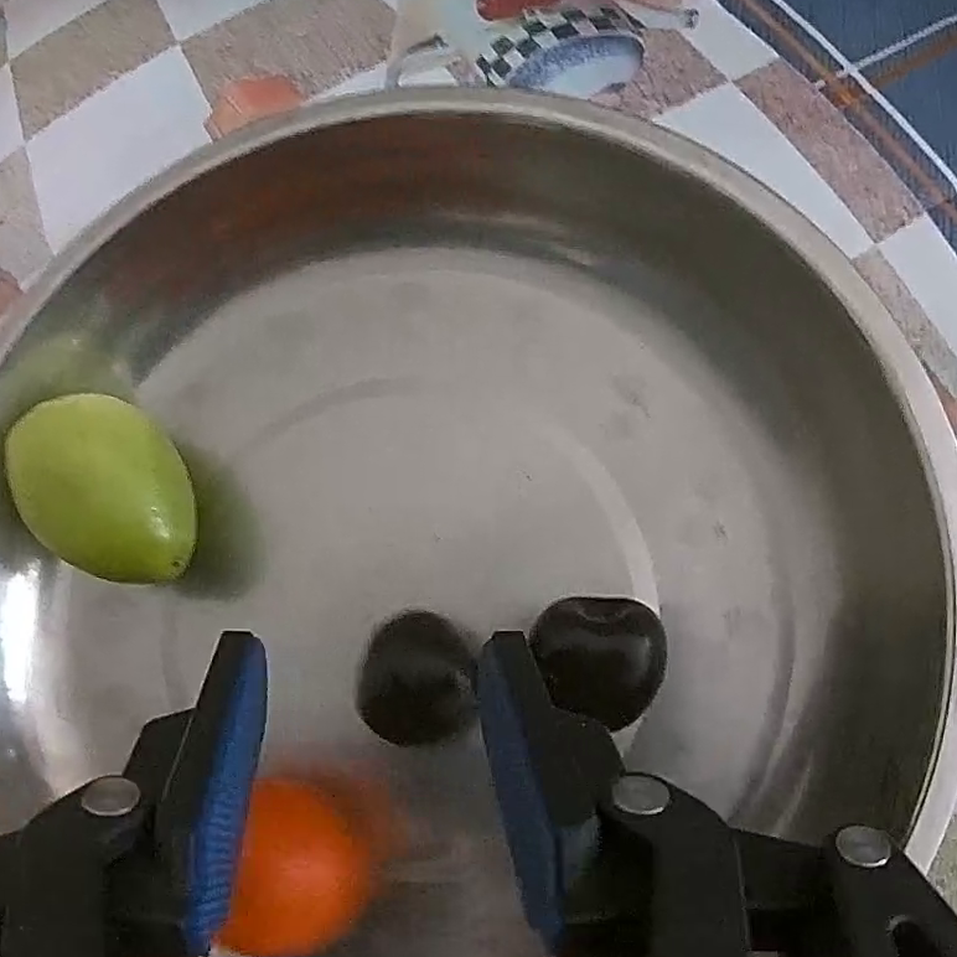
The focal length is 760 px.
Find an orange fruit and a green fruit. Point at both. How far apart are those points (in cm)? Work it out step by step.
Orange fruit: pixel (304, 885), depth ≈ 11.6 cm
Green fruit: pixel (97, 482), depth ≈ 15.2 cm
Gap in the image plane ≈ 8.2 cm
Depth gap = 15.2 - 11.6 = 3.6 cm
Straight-line distance = √(gap in the image plane² + depth gap²) = √(8.2² + 3.6²) = 9.0 cm
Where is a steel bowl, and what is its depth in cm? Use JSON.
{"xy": [476, 360], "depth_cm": 17.0}
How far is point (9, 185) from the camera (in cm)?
23.4
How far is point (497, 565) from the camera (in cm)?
15.8
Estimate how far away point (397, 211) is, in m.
0.174
